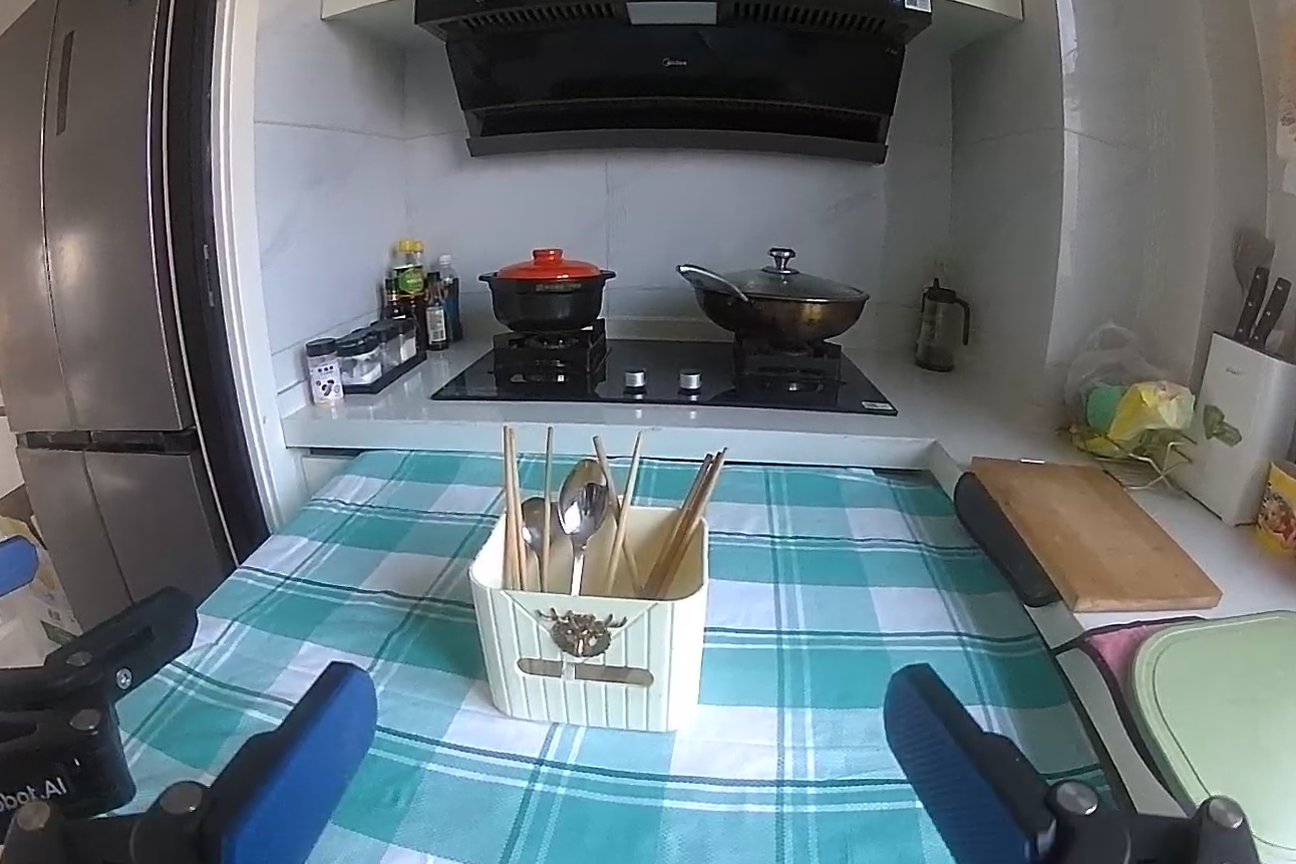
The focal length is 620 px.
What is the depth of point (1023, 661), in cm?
46.5
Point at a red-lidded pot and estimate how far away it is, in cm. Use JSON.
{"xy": [547, 294], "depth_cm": 102.1}
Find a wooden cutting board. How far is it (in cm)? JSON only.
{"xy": [1103, 552], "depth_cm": 47.9}
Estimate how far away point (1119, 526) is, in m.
0.525
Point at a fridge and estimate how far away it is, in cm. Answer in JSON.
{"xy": [112, 444], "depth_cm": 91.2}
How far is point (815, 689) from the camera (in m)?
0.465
